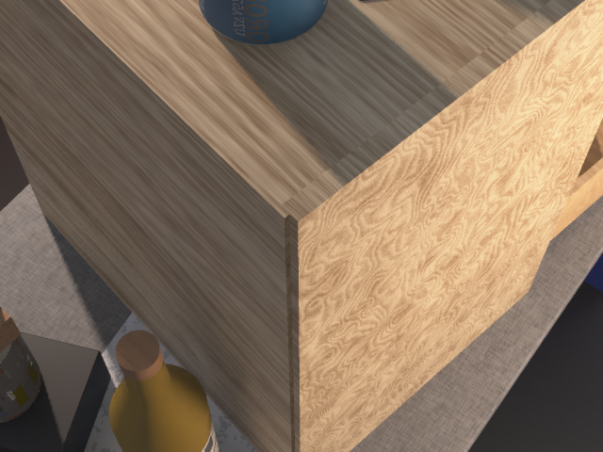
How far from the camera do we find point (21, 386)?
34.41 inches

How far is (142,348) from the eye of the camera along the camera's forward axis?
688 mm

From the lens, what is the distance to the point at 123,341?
2.266 ft

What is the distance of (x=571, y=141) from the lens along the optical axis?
30.30 inches

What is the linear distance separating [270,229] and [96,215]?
0.37 metres

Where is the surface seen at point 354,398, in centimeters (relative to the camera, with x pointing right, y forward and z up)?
(4.4, 83.9, -14.2)

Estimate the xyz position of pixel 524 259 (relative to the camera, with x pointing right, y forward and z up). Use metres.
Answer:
(0.203, 0.931, -0.030)

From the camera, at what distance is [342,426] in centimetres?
87.4

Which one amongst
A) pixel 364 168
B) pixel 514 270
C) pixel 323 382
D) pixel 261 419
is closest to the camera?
pixel 364 168

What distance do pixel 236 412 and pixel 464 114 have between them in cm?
44.7

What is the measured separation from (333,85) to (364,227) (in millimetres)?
84

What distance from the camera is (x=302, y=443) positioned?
0.82m

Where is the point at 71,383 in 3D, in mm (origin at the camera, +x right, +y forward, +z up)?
(-208, 924, -143)

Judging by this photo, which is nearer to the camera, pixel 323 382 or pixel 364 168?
pixel 364 168

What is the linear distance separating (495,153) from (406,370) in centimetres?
30.0

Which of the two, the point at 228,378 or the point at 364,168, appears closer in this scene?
the point at 364,168

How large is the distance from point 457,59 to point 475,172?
0.372 ft

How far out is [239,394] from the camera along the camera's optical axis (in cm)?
86.2

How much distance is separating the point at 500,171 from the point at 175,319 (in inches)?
13.01

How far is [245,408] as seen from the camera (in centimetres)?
88.0

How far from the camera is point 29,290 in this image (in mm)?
1049

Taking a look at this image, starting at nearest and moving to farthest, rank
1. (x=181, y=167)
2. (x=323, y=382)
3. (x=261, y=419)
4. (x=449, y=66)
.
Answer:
(x=449, y=66)
(x=181, y=167)
(x=323, y=382)
(x=261, y=419)
